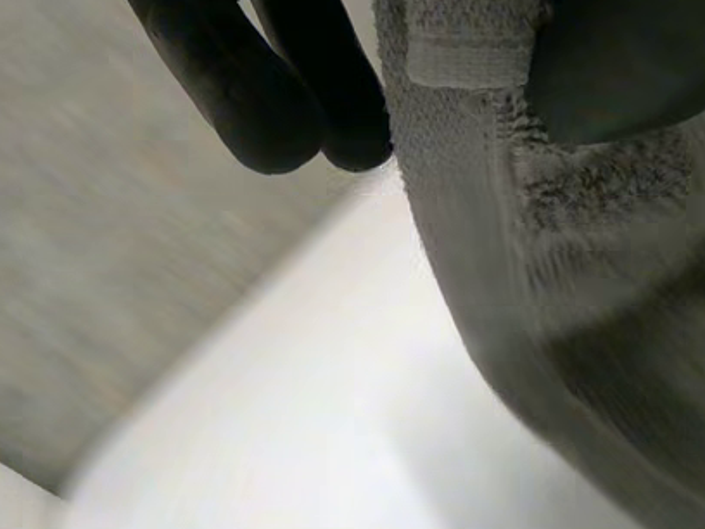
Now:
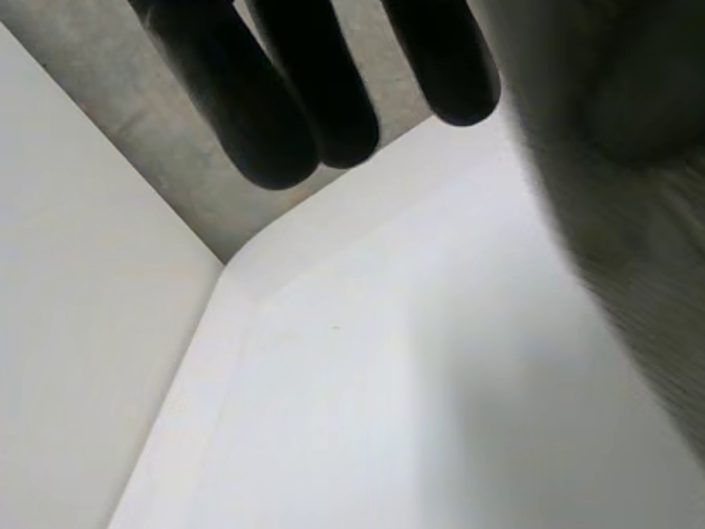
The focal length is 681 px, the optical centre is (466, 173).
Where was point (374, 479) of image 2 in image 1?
out of view
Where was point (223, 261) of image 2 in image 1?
[58, 494]
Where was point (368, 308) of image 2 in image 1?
[229, 512]
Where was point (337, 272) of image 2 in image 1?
[191, 483]
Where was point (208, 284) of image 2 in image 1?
[50, 527]
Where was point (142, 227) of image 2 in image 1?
out of view
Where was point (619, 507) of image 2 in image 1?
out of view
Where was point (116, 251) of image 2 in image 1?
out of view
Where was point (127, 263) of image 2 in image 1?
out of view
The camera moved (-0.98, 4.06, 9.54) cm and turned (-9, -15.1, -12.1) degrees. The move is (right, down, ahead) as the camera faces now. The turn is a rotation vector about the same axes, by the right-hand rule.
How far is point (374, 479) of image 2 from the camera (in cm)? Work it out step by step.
Same point in image 1: out of view, so can't triangulate
Estimated depth ≈ 22.7 cm
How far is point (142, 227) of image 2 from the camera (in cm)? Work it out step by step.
Same point in image 1: out of view, so can't triangulate
Estimated depth ≈ 52.2 cm
